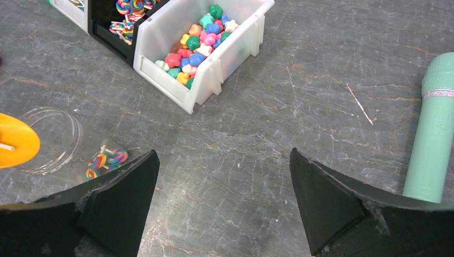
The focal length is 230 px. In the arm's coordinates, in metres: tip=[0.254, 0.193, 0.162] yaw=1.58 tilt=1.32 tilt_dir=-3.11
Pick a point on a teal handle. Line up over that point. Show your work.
Teal handle: pixel (429, 159)
Where the gripper would land: (235, 194)
Gap right in the image ≈ 0.218 m
Gap up in the image ≈ 0.030 m
Image right, in the arm's axes = (cos(yaw), sin(yaw)) = (cos(1.58), sin(1.58)) = (-0.009, 1.000)
Image up, in the arm's axes = (-sin(yaw), cos(yaw)) = (-1.000, -0.009)
Move = gap right × image right + gap up × image up = 0.218 × (-0.009, 1.000) + 0.030 × (-1.000, -0.009) = (-0.032, 0.218) m
Target = tip + move = (0.254, 0.193) + (-0.032, 0.218) = (0.222, 0.411) m
Distance to move = √((-0.032)² + 0.218²) = 0.220 m
Lined up to begin with (within 0.02 m)? 0.220 ≥ 0.02, so no
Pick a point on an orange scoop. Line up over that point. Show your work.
Orange scoop: pixel (19, 139)
Where the gripper would land: (235, 194)
Gap right in the image ≈ -0.177 m
Gap up in the image ≈ 0.027 m
Image right, in the arm's axes = (cos(yaw), sin(yaw)) = (cos(1.58), sin(1.58)) = (-0.009, 1.000)
Image up, in the arm's axes = (-sin(yaw), cos(yaw)) = (-1.000, -0.009)
Move = gap right × image right + gap up × image up = -0.177 × (-0.009, 1.000) + 0.027 × (-1.000, -0.009) = (-0.025, -0.177) m
Target = tip + move = (0.254, 0.193) + (-0.025, -0.177) = (0.229, 0.016) m
Distance to move = √((-0.025)² + (-0.177)²) = 0.179 m
Lined up to begin with (within 0.02 m)? 0.179 ≥ 0.02, so no
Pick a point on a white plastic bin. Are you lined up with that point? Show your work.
White plastic bin: pixel (167, 24)
Where the gripper would land: (235, 194)
Gap right in the image ≈ -0.091 m
Gap up in the image ≈ 0.228 m
Image right, in the arm's axes = (cos(yaw), sin(yaw)) = (cos(1.58), sin(1.58)) = (-0.009, 1.000)
Image up, in the arm's axes = (-sin(yaw), cos(yaw)) = (-1.000, -0.009)
Move = gap right × image right + gap up × image up = -0.091 × (-0.009, 1.000) + 0.228 × (-1.000, -0.009) = (-0.227, -0.093) m
Target = tip + move = (0.254, 0.193) + (-0.227, -0.093) = (0.027, 0.100) m
Distance to move = √((-0.227)² + (-0.093)²) = 0.245 m
Lined up (within 0.02 m)? 0.245 ≥ 0.02, so no
